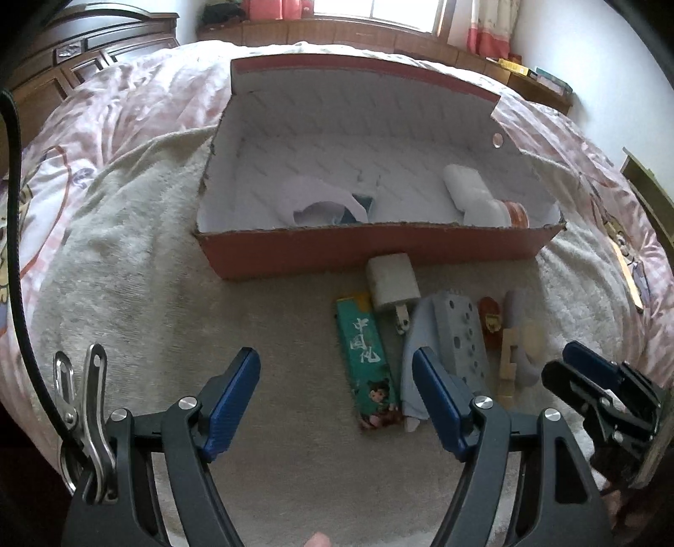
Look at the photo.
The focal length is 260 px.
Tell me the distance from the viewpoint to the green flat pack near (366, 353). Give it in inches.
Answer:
Approx. 5.3 in.
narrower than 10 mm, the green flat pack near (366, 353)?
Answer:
No.
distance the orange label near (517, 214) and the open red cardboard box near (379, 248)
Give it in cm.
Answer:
Approx. 12.0 cm.
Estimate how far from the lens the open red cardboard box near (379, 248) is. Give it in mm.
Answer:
Approx. 144 mm.
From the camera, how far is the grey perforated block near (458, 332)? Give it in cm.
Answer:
Approx. 13.6 cm.
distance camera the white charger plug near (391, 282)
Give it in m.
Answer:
Approx. 0.142 m.
